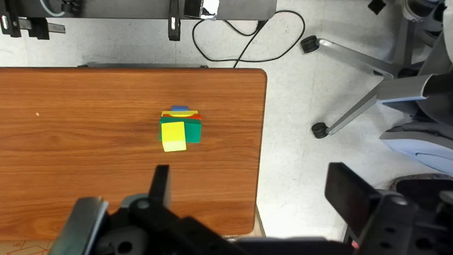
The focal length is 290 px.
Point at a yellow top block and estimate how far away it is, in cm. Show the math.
Position in the image: (171, 128)
Endpoints: (172, 122), (174, 151)
Apparent span = sqrt((174 - 172)^2 + (151 - 122)^2) = 29 px
Actual span: about 3.7 cm
Distance from the camera = focal length * actual span / apparent span = 290 * 3.7 / 29 = 37.0 cm
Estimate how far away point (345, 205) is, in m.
0.141
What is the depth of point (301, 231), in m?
1.477
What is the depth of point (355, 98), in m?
1.263
